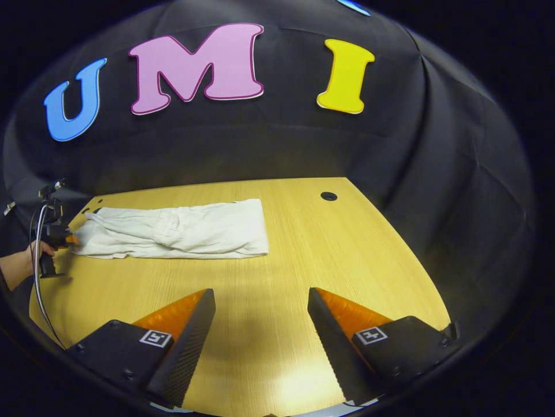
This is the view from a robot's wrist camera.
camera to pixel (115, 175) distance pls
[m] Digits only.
0.489
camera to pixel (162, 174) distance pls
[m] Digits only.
0.545
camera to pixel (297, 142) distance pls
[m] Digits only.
0.555
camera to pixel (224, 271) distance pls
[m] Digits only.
0.334
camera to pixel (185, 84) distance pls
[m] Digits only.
0.333
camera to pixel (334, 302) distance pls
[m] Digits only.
0.114
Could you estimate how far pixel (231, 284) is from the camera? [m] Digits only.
0.309
